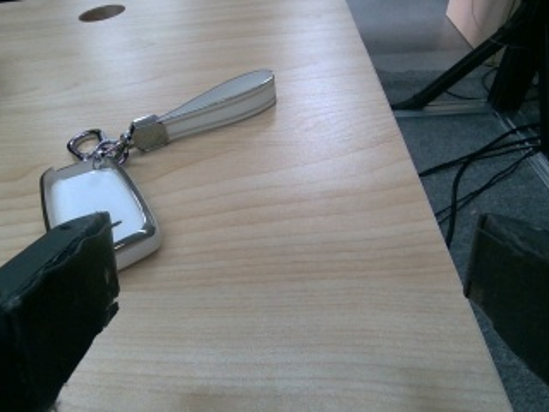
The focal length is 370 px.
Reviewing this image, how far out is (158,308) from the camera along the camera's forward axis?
13.7 cm

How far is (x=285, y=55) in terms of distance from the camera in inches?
10.80

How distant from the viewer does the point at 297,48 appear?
28.2 cm

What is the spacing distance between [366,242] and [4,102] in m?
0.274

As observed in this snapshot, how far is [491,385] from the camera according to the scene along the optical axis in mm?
112

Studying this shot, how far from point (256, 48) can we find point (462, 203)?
90.8cm

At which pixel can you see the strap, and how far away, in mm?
(218,102), 206 mm

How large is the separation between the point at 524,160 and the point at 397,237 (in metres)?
1.192

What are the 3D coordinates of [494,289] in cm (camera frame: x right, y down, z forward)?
(4.8, 1.8, 8.2)

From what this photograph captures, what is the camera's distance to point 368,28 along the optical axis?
6.155 ft

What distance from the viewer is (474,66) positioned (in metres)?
1.219

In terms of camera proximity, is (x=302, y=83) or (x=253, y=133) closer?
(x=253, y=133)

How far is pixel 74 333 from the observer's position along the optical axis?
2.79 inches

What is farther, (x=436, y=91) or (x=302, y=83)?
(x=436, y=91)

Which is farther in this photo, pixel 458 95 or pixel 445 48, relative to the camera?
pixel 445 48

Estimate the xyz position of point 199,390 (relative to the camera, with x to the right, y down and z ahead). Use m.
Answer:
(-0.023, 0.058, 0.116)

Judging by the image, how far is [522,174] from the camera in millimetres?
1083

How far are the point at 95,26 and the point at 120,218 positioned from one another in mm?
298
